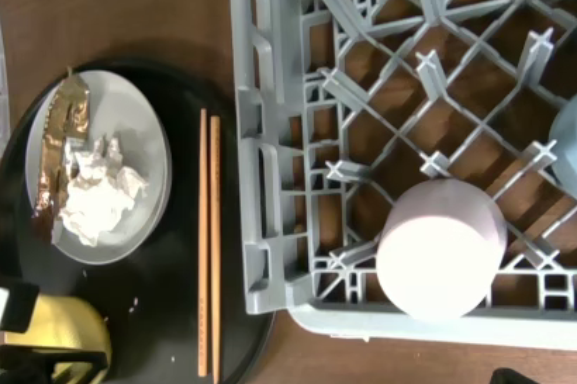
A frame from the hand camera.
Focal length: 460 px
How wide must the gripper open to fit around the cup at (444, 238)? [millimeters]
59 mm.
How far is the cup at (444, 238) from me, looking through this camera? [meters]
0.228 m.
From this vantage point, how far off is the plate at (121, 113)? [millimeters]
445 mm.
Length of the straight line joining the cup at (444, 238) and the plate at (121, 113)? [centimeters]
33.5 cm.
